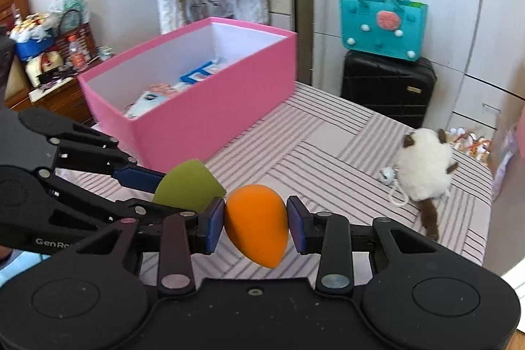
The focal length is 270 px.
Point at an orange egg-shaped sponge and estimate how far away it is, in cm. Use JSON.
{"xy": [255, 214], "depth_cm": 14.2}
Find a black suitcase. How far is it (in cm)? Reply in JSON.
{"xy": [396, 88], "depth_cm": 82.0}
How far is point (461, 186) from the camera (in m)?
0.27
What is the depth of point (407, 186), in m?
0.26
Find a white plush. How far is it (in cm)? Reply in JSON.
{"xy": [424, 162], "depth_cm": 24.4}
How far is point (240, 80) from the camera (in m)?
0.33
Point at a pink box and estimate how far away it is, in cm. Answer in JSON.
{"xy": [199, 121], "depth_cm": 30.0}
